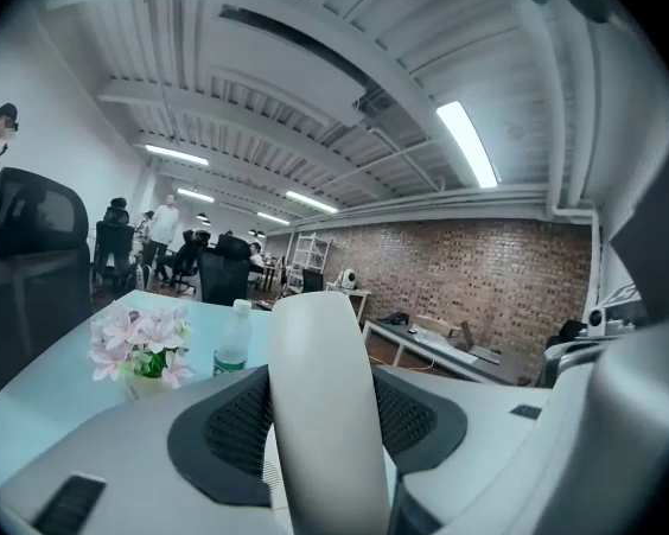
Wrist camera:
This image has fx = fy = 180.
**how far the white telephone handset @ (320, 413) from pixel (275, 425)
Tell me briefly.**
Roughly 1.1 in in a straight line.

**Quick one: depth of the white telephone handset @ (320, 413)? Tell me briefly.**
Depth: 2.7 in.

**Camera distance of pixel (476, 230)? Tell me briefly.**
Maybe 106.0 in.

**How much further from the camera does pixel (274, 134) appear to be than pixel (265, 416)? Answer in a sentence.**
The gap is 85.5 in.

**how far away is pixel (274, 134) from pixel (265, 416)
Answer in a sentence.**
My estimate is 122.4 in.

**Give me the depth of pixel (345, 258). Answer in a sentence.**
Pixel (345, 258) sits about 194.2 in away.

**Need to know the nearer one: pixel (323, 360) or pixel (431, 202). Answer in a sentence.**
Pixel (323, 360) is closer to the camera.

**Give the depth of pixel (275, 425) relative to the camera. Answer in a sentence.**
It's roughly 2.8 in from the lens.

